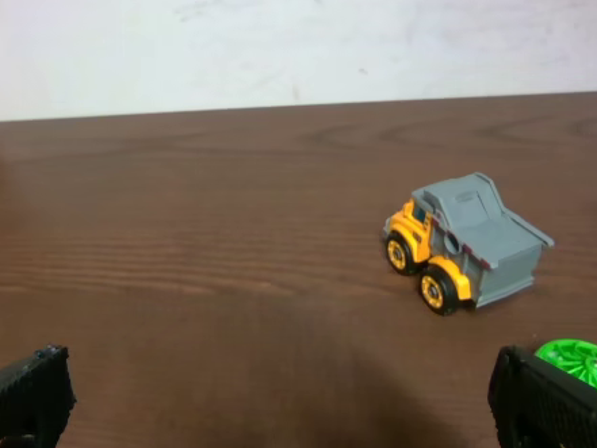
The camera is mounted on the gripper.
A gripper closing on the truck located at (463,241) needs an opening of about 3.5 inches.
